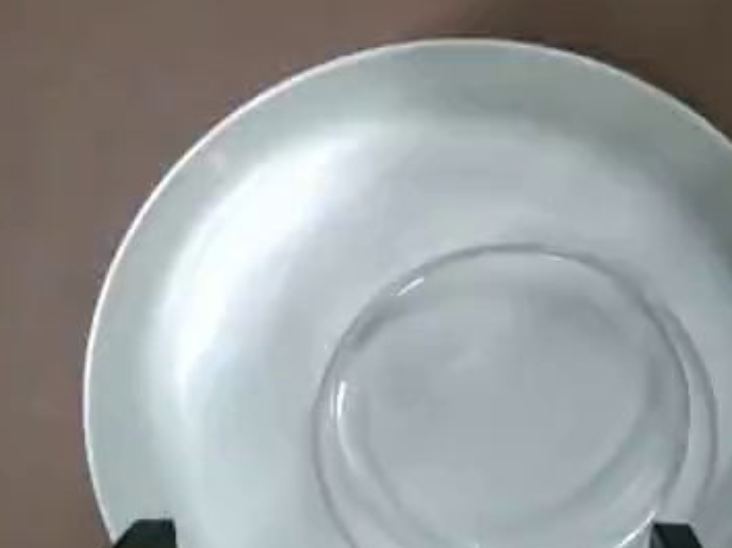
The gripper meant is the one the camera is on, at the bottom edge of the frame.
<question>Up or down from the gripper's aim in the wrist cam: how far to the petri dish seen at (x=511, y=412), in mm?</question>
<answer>8 millimetres up</answer>
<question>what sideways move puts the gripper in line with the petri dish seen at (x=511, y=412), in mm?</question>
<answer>21 millimetres to the right</answer>
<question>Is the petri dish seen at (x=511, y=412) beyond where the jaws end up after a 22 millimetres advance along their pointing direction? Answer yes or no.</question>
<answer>yes</answer>
